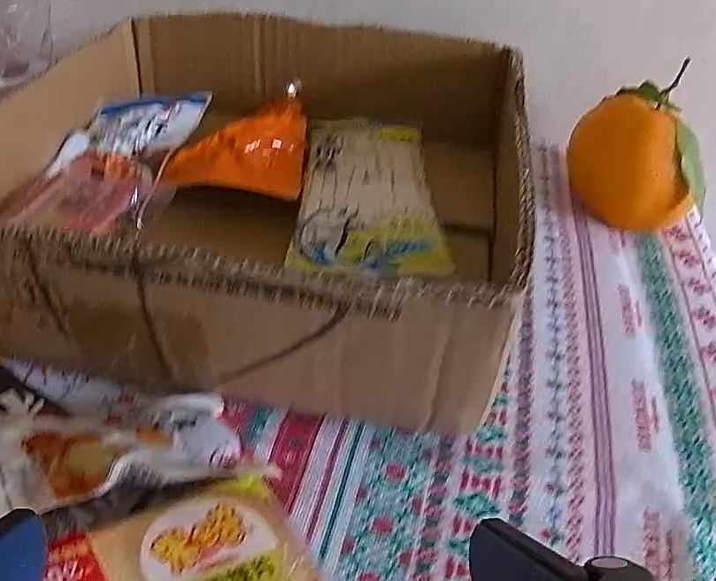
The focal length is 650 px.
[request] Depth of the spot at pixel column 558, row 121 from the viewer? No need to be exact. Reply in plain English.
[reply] That's 440 mm.
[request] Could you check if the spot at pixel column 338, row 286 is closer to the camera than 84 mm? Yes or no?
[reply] No
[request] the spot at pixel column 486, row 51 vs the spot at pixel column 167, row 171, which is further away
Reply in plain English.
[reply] Farther: the spot at pixel column 486, row 51
